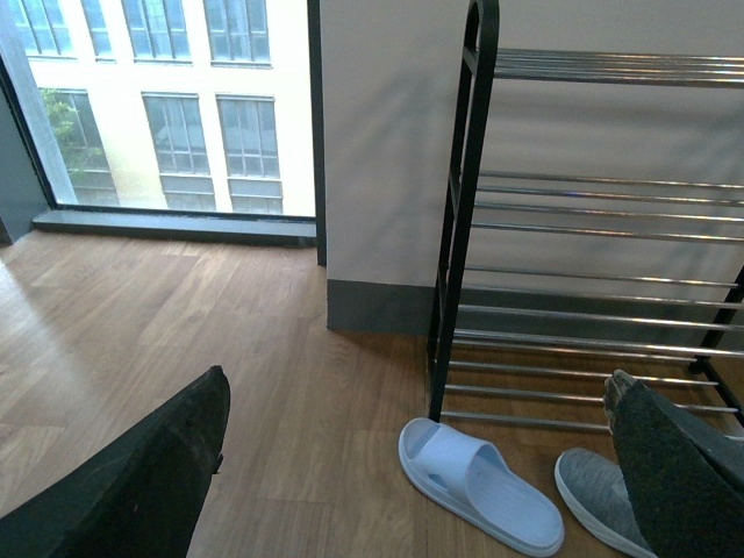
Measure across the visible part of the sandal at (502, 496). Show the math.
Real size ≈ 23.1 cm
Edge pixels: (400, 434), (564, 534)
Apparent size = √((564 − 400)² + (534 − 434)²) = 192 px
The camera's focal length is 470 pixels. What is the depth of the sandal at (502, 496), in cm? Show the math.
Depth = focal length × real size ÷ apparent size = 470 × 23.1 ÷ 192 = 56.5 cm
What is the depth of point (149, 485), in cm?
7.0
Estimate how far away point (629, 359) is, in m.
0.828
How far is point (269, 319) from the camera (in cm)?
93.4
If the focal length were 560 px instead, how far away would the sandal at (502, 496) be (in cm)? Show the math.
Depth = focal length × real size ÷ apparent size = 560 × 23.1 ÷ 192 = 67.4 cm
